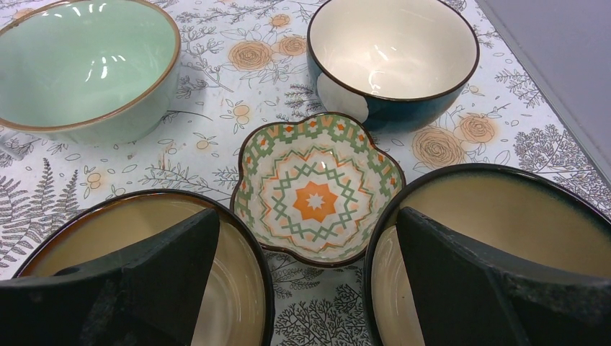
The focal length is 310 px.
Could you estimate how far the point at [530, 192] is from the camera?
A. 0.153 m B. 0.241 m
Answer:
A. 0.153 m
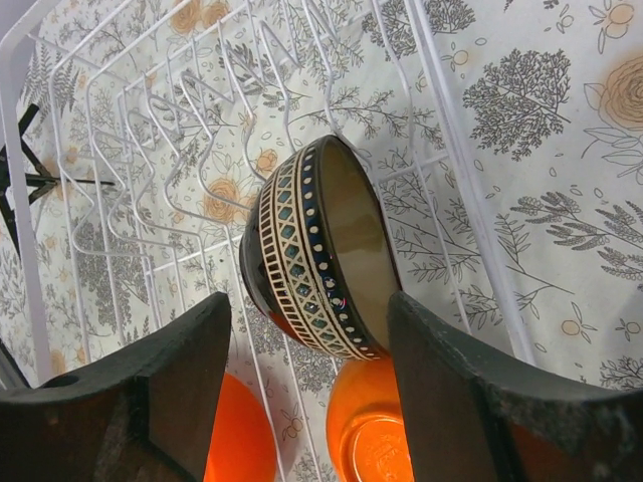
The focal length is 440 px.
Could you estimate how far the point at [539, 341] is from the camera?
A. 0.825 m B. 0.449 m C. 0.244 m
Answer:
C. 0.244 m
